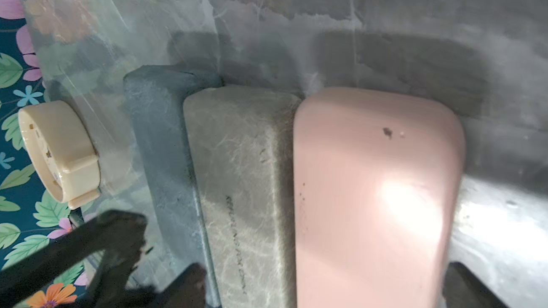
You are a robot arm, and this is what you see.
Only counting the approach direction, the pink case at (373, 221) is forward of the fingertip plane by 0.02 m.
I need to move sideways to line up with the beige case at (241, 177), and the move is 0.04 m to the left.
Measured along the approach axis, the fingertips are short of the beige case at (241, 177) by 0.05 m.
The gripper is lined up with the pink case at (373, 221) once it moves 0.02 m to the right and 0.01 m up.
